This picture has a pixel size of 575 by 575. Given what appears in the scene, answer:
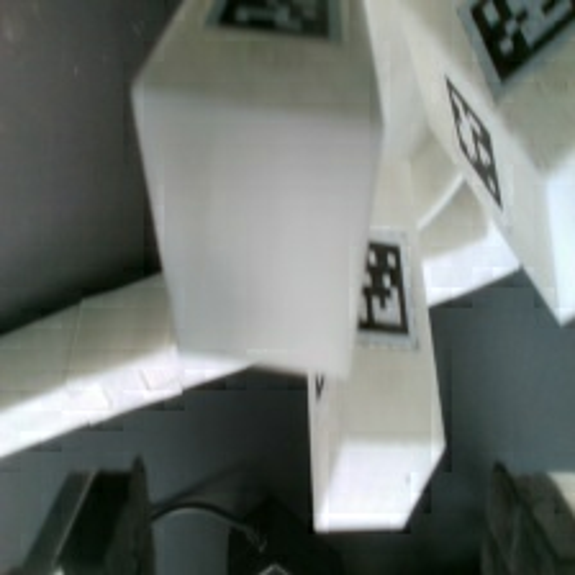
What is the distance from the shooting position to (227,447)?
0.292 metres

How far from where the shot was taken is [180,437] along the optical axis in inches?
11.00

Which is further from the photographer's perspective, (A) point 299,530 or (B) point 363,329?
(A) point 299,530

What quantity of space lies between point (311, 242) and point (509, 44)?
0.215ft

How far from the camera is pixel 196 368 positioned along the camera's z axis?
19.8cm

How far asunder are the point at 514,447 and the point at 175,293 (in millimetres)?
343

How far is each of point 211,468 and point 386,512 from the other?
18.4 centimetres

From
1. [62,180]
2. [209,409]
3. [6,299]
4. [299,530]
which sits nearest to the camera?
[62,180]

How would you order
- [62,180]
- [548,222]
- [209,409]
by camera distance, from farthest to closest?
[209,409]
[62,180]
[548,222]

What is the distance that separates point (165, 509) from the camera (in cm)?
31.9

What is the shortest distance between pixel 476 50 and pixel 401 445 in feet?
0.218

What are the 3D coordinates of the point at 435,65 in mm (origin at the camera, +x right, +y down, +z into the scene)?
(43, -37, 123)

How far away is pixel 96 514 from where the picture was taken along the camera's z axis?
0.072 meters

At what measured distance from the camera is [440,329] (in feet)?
0.846

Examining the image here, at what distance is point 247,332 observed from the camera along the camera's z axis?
2.90 inches

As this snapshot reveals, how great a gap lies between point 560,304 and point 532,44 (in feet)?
0.120

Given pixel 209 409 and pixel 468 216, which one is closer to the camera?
pixel 468 216

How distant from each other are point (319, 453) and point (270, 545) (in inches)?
8.05

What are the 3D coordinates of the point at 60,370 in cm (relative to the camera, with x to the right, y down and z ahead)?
(-11.3, 2.4, 19.9)

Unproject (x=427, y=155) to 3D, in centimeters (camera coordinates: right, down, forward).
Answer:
(5.9, -3.1, 17.6)

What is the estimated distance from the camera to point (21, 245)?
19.5 cm

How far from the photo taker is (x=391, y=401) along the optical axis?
0.127 meters
